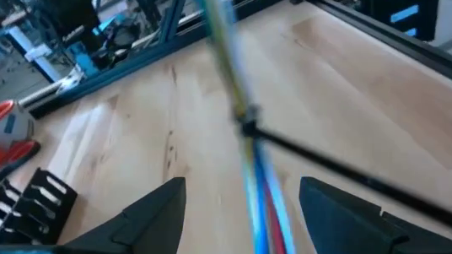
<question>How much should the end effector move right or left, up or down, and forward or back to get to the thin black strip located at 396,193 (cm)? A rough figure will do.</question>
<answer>Go 9 centimeters right, 3 centimeters down and 4 centimeters forward.</answer>
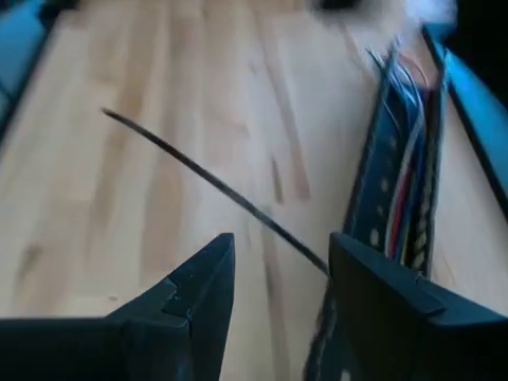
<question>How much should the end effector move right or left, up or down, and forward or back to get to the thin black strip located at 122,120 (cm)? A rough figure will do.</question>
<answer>Go 14 centimeters left, 0 centimeters up and 25 centimeters forward.</answer>
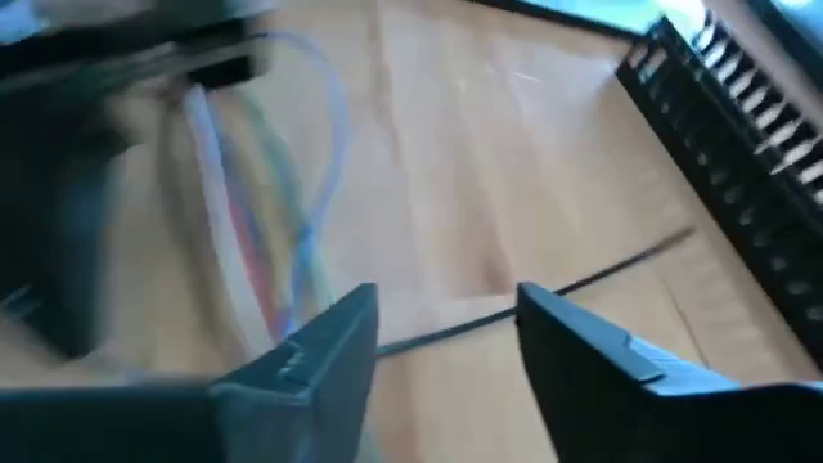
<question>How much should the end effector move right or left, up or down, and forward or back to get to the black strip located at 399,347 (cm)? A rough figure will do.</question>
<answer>Go 2 centimeters left, 5 centimeters down and 5 centimeters forward.</answer>
